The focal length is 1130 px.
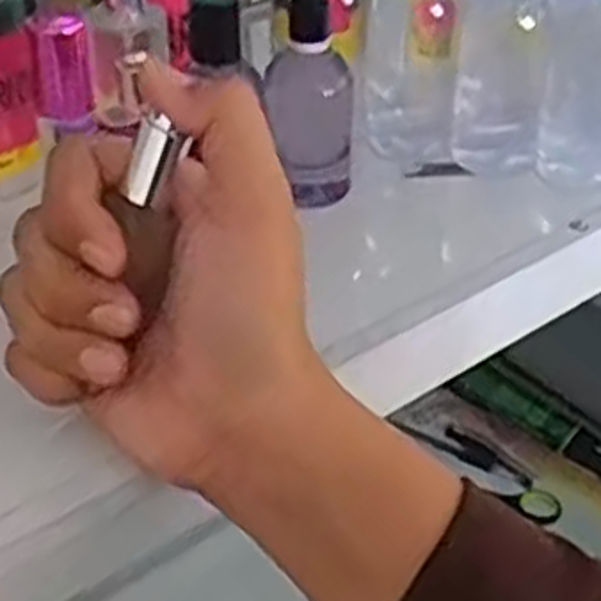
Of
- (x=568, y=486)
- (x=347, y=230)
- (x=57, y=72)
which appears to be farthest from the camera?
(x=568, y=486)

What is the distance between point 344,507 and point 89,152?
133 millimetres

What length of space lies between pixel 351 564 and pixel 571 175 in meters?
0.25

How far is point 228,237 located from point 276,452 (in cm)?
6.5

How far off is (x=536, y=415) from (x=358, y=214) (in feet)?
1.19

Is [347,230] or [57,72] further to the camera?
[347,230]

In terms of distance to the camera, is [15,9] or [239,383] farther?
[15,9]

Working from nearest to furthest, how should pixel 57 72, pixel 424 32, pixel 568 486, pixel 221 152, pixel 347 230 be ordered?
pixel 221 152 → pixel 57 72 → pixel 424 32 → pixel 347 230 → pixel 568 486

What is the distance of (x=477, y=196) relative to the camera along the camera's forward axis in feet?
1.80

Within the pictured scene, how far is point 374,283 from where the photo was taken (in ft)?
1.91

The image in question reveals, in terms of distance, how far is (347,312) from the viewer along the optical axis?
588 millimetres

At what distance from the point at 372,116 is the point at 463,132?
0.04 meters

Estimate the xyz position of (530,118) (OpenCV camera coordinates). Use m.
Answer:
(0.106, -0.084, 0.519)

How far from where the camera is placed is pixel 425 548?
0.35 metres

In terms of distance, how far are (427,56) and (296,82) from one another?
70 mm

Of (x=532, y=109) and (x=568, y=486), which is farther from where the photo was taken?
(x=568, y=486)

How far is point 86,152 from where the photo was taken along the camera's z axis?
1.138 ft

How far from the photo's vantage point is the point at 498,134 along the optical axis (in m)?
0.53

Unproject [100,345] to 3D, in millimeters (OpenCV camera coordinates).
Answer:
(-61, 14, 343)

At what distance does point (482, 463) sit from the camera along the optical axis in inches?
35.00

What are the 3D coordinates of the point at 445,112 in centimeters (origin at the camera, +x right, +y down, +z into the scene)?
(6.8, -8.8, 53.0)

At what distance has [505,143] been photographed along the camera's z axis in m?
0.53

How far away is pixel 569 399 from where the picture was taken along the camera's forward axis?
859 mm
